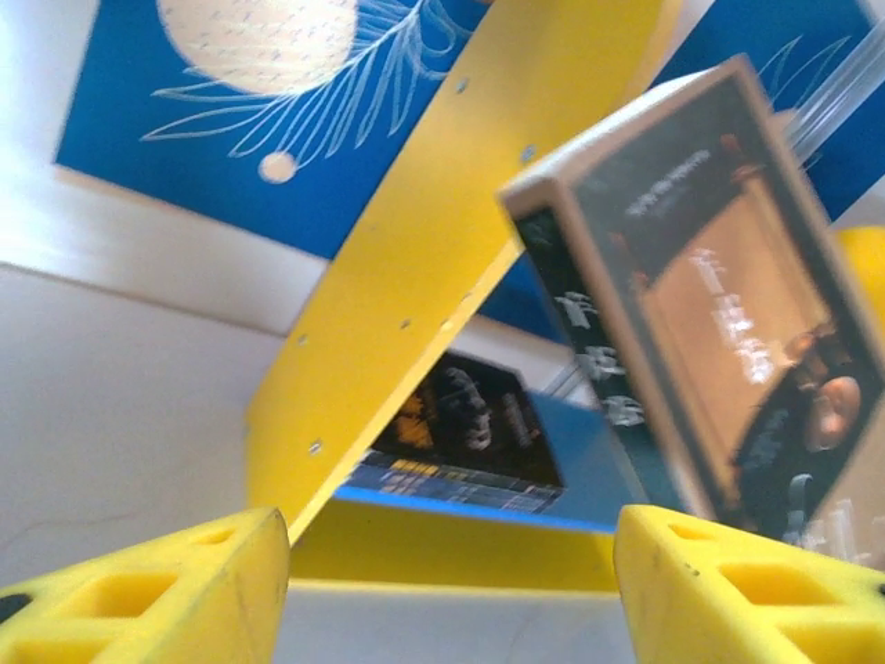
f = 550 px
The book @ (465,441) is at a depth of 45 cm.
